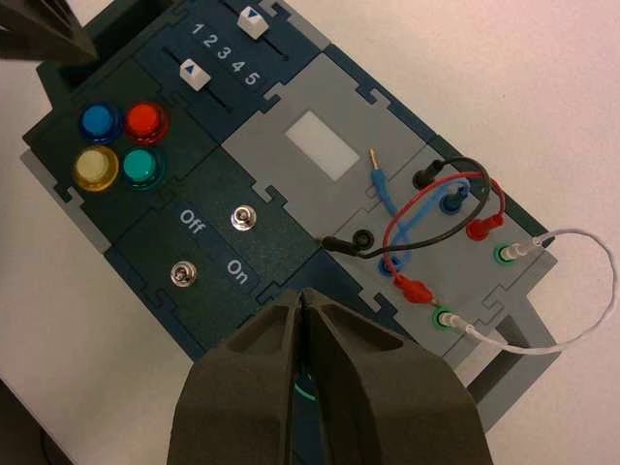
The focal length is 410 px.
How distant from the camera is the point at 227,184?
273mm

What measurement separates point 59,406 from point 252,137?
0.903 ft

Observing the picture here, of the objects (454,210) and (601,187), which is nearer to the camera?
(454,210)

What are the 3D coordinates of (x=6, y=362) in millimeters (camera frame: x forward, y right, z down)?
(333, -261, 113)

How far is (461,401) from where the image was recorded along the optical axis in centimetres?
7.3

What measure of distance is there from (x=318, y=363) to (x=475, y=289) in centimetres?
17.5

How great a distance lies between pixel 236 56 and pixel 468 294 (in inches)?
8.78

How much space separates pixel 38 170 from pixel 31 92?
0.526ft

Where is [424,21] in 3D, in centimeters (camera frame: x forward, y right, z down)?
(39.4, 10.7, -19.9)

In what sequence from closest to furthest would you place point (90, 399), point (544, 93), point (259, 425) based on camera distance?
1. point (259, 425)
2. point (90, 399)
3. point (544, 93)

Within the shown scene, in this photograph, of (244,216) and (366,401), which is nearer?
(366,401)

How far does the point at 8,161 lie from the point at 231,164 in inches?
9.86

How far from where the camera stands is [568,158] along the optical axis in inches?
14.60

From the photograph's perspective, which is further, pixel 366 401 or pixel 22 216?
pixel 22 216

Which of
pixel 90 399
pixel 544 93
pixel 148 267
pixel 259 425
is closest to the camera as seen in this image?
pixel 259 425

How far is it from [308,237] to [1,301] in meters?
0.288

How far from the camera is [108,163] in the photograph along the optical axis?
268 millimetres

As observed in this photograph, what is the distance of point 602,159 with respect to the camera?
0.371m

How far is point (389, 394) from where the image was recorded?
0.073m

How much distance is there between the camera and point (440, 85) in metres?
0.382

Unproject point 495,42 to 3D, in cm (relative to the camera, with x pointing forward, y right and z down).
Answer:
(39.1, 17.0, -17.6)

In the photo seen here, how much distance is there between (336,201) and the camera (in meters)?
0.271

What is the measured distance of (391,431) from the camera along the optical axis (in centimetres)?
7.1
